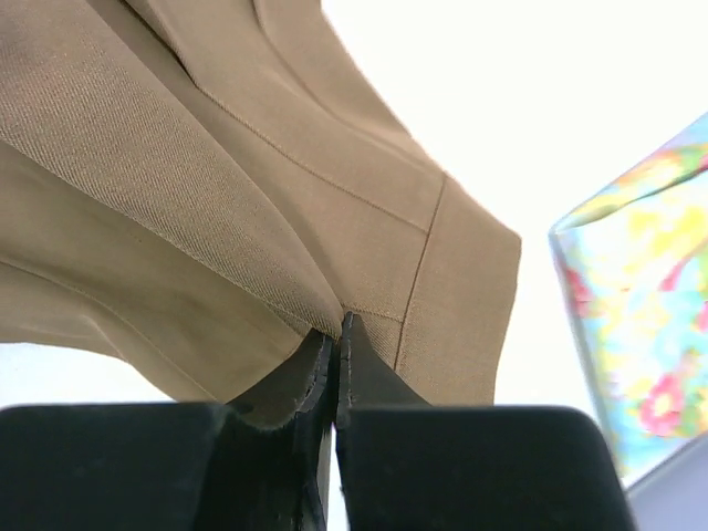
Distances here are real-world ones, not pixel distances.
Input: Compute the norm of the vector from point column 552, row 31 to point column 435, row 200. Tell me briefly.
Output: approx 135 mm
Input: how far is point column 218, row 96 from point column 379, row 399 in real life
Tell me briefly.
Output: Estimated: 149 mm.
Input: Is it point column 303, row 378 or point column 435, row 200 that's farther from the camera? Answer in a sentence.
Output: Point column 435, row 200 is further away.
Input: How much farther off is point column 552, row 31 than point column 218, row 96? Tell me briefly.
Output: Close to 88 mm.
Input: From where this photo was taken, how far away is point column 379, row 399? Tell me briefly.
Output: 78 mm or so.
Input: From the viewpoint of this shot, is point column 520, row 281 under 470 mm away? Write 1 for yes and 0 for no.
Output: 1
